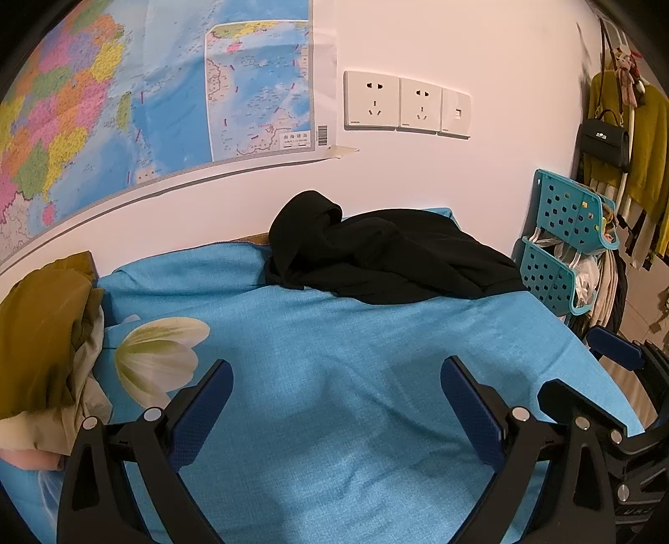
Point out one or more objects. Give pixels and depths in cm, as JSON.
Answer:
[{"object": "white wall", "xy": [460, 175], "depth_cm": 45.0}, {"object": "black garment", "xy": [389, 260], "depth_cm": 30.1}, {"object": "blue bedspread", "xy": [317, 343], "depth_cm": 25.3}]

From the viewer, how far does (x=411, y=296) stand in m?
0.296

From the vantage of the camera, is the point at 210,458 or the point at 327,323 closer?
the point at 210,458

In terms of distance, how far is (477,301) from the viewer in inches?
11.94

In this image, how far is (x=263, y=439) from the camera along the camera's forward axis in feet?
0.565

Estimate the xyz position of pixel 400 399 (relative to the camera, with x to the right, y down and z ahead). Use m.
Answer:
(0.055, 0.096, 0.199)

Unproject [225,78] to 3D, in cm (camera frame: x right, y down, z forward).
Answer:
(-15.1, -28.6, 24.8)

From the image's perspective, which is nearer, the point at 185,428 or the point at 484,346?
the point at 185,428

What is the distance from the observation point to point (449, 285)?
295 mm

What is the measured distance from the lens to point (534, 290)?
0.590 meters

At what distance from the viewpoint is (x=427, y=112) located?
35.1cm

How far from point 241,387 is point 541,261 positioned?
2.463 feet

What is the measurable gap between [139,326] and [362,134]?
417 millimetres

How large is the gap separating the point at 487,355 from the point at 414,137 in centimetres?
35.8

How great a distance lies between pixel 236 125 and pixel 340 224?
0.693 feet

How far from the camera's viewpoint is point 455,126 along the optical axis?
380mm

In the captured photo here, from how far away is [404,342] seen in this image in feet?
0.825
